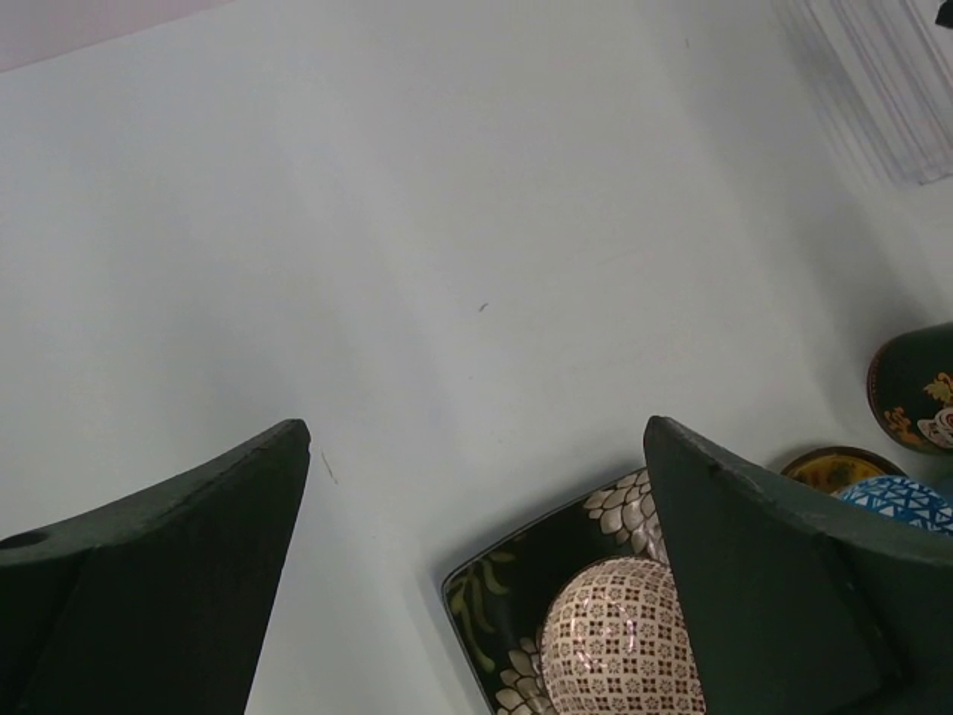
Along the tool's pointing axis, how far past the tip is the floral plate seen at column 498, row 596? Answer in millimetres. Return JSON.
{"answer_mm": 43}
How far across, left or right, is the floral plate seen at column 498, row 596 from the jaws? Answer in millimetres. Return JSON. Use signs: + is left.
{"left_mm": -10}
